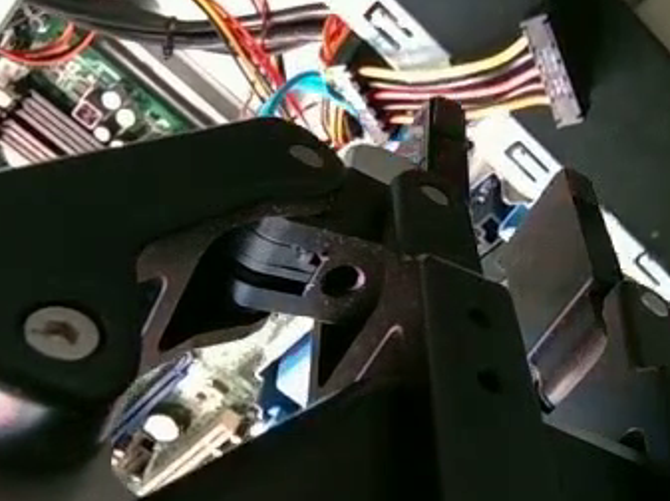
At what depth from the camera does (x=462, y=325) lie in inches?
3.42

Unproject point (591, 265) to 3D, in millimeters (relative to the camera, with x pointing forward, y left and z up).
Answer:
(126, -42, -3)

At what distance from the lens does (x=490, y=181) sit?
219 mm

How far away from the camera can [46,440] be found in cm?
6.9

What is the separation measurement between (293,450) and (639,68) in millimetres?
132

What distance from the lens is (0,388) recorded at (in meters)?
0.067

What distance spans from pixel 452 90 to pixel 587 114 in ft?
0.105

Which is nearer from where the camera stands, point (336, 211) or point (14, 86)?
point (336, 211)

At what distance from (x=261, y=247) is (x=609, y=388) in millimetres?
52

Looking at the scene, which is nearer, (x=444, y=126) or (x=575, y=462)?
(x=575, y=462)

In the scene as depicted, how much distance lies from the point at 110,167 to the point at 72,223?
0.012 metres

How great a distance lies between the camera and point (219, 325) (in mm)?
105

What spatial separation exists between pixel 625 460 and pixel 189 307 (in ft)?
0.187

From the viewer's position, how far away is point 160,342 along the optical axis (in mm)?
100

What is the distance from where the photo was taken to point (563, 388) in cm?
12.1

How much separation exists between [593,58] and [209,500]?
138 mm

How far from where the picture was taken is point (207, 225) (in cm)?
9.4

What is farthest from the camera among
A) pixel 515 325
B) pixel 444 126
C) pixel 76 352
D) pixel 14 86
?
pixel 14 86

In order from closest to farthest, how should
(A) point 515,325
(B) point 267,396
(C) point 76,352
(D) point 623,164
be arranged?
(C) point 76,352 < (A) point 515,325 < (D) point 623,164 < (B) point 267,396

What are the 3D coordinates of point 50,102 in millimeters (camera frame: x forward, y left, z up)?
(377, 128, 68)

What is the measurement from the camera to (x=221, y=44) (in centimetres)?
30.9

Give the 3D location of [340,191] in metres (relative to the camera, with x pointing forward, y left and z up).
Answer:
(0.113, -0.001, 0.008)

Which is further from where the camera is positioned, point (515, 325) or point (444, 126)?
point (444, 126)
